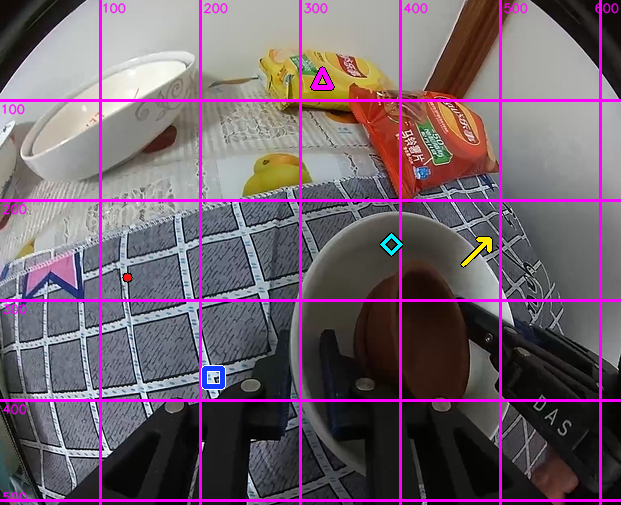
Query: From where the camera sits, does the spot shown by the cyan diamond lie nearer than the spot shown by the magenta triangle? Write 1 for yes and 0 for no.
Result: 1
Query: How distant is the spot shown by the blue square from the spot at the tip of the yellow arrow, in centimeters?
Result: Approximately 26.7 cm.
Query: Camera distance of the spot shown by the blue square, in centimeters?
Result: Roughly 11.2 cm from the viewpoint.
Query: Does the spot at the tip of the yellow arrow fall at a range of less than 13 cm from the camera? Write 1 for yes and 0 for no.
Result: 0
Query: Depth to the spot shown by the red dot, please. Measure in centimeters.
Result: Looks like 12.5 cm.
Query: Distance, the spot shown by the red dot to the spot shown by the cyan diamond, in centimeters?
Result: Roughly 15.7 cm.
